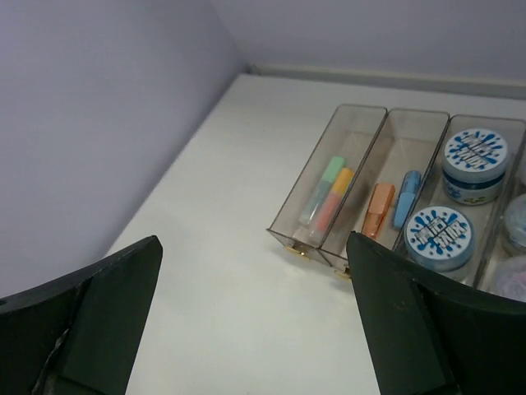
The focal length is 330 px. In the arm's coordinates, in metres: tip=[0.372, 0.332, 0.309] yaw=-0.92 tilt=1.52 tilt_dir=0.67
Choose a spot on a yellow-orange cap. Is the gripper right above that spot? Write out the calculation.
Yellow-orange cap: pixel (343, 178)
Spot straight below the gripper: (377, 355)
Offset right in the picture: about 0.006 m, after correcting for the viewing angle (in raw pixels, the point is left of the landing spot)
Offset up in the picture: about 0.228 m
Picture right, in the arm's axes = (cos(yaw), sin(yaw)) = (cos(-0.92), sin(-0.92)) = (0.606, -0.796)
Picture up, in the arm's axes = (-sin(yaw), cos(yaw)) = (0.796, 0.606)
Move = offset right * picture right + offset up * picture up = 0.006 * (0.606, -0.796) + 0.228 * (0.796, 0.606) = (0.185, 0.133) m
Goal = tip + move = (0.372, 0.332) + (0.185, 0.133) = (0.557, 0.465) m
Distance to move = sqrt(0.185^2 + 0.133^2) = 0.228 m
Lined up (within 0.02 m)? 0.228 >= 0.02, so no
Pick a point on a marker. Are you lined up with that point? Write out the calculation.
Marker: pixel (409, 187)
Spot straight below the gripper: (377, 355)
Offset right in the picture: about 0.086 m
Offset up in the picture: about 0.189 m
Picture right, in the arm's axes = (cos(yaw), sin(yaw)) = (cos(-0.92), sin(-0.92)) = (0.606, -0.796)
Picture up, in the arm's axes = (-sin(yaw), cos(yaw)) = (0.796, 0.606)
Move = offset right * picture right + offset up * picture up = 0.086 * (0.606, -0.796) + 0.189 * (0.796, 0.606) = (0.203, 0.046) m
Goal = tip + move = (0.372, 0.332) + (0.203, 0.046) = (0.575, 0.378) m
Distance to move = sqrt(0.203^2 + 0.046^2) = 0.208 m
Lined up (within 0.02 m)? 0.208 >= 0.02, so no
